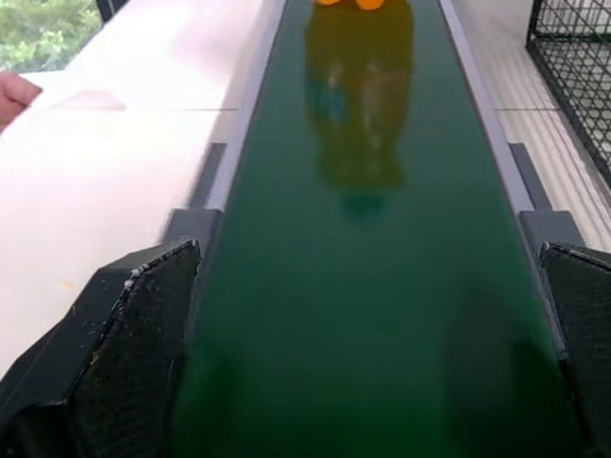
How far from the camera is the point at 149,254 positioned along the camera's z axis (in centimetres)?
8.7

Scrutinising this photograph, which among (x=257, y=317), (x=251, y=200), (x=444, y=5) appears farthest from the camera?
(x=444, y=5)

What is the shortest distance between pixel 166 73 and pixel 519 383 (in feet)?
1.087

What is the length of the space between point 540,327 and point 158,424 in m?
0.077

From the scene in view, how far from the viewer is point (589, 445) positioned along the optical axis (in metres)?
0.087

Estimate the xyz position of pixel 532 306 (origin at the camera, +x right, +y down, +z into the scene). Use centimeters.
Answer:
(5.0, 1.7, 10.9)

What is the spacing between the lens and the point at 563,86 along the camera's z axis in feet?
1.037

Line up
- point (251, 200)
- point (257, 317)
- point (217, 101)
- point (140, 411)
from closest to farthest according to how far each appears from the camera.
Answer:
point (140, 411) → point (257, 317) → point (251, 200) → point (217, 101)

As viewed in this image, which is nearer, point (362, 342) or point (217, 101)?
point (362, 342)

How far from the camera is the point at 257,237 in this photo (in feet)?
0.448

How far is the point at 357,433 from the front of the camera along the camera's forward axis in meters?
0.094

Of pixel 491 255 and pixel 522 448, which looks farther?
pixel 491 255

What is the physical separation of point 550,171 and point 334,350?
0.191m

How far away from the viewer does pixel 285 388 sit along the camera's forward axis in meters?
0.103

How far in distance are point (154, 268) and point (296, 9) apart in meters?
0.229

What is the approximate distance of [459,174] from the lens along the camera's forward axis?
15.3 centimetres

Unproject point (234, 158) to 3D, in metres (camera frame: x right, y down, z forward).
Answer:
(-0.024, -0.023, 0.168)

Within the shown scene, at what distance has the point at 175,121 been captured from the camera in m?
0.311

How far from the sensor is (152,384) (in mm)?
78

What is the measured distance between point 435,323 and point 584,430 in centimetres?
3.5

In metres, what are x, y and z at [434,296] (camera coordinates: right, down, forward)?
(0.030, 0.016, 0.117)

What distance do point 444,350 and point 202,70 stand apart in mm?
308

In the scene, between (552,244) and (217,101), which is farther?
(217,101)
